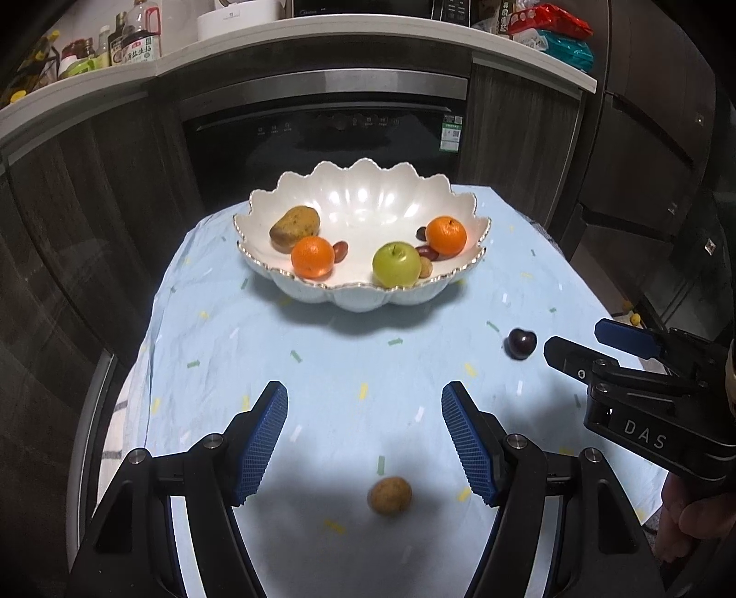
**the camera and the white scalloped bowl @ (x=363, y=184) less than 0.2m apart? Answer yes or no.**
No

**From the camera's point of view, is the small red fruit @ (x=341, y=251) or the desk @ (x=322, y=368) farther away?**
It would be the small red fruit.

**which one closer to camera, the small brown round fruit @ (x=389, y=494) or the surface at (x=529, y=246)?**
The nearer one is the small brown round fruit @ (x=389, y=494).

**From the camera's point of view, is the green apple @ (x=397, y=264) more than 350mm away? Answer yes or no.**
No

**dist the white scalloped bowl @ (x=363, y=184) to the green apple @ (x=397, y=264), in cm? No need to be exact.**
About 20cm apart.

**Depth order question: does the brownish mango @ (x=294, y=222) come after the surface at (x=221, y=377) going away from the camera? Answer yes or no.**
Yes

